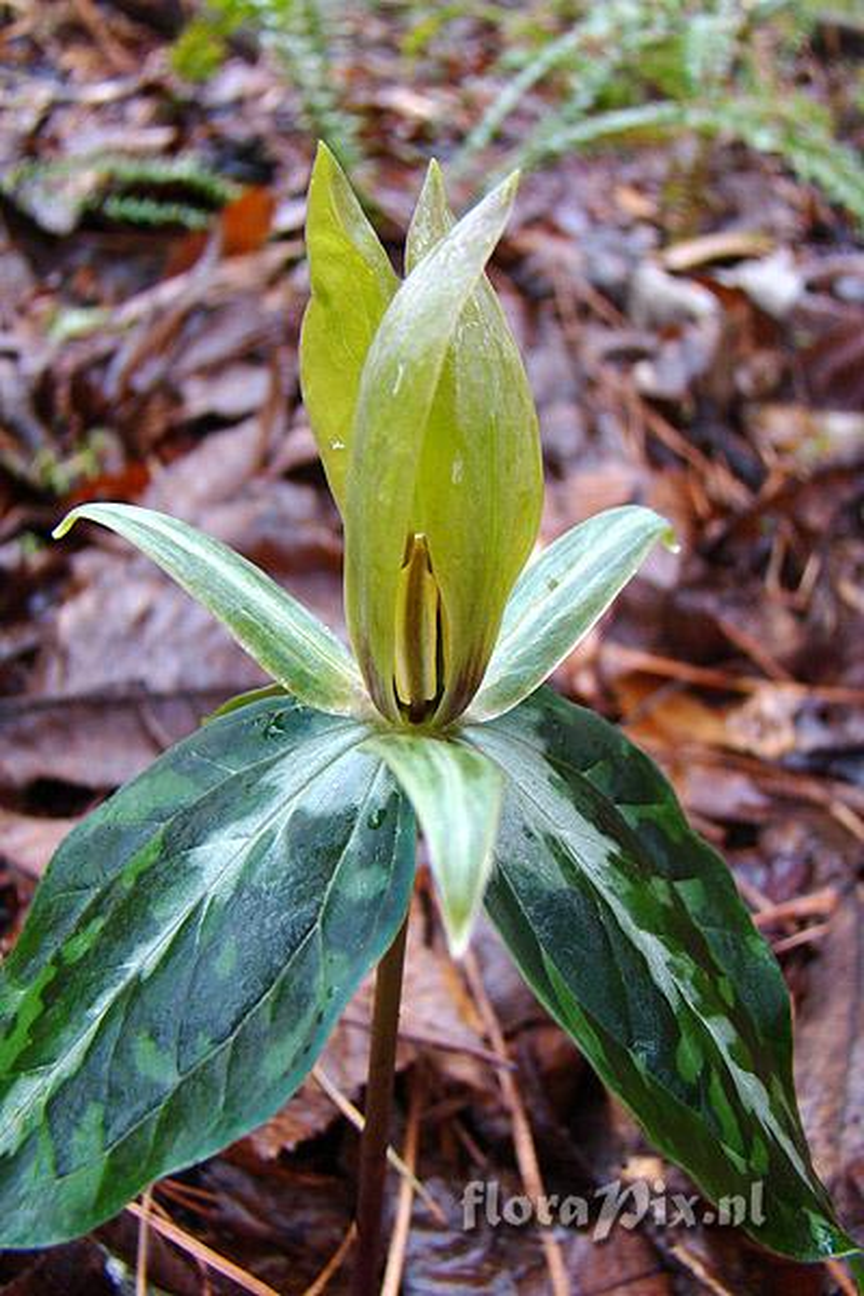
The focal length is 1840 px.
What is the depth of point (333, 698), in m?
0.21
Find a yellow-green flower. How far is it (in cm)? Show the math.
Pixel: (417, 441)
Edge pixels: (430, 169), (443, 722)
Size in pixels = √((443 - 430)² + (722 - 169)²) = 553 px
Actual size ≈ 6.0 cm
Distance = focal length × actual size / size in pixels = 1840 × 6.0 / 553 = 20.0 cm
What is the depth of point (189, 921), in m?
0.20
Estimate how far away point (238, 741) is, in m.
0.21
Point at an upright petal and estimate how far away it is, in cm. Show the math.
Pixel: (340, 309)
Edge pixels: (331, 154), (335, 500)
Size in pixels = √((335 - 331)² + (500 - 154)²) = 346 px
Actual size ≈ 3.8 cm
Distance = focal length × actual size / size in pixels = 1840 × 3.8 / 346 = 20.2 cm
